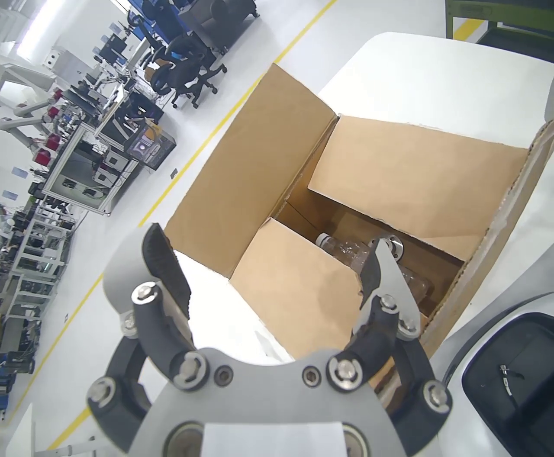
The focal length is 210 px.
I want to know how far the spot at (221, 125) is from the camera.
2.14 metres

If you measured straight from the spot at (68, 159) to the spot at (221, 125) with a ruler, what would you get?
2.47 metres

The spot at (224, 253) closer than the spot at (275, 61)?
Yes

What's the straight distance from the spot at (217, 292) over to the spot at (324, 274)?
0.38 metres

If you measured from the camera, would the spot at (324, 274) or the spot at (68, 159) be closer?
The spot at (324, 274)

closer to camera: the spot at (175, 132) or the spot at (217, 292)?
The spot at (217, 292)

Next, the distance between the spot at (175, 132) and the spot at (224, 253).
3.09 metres

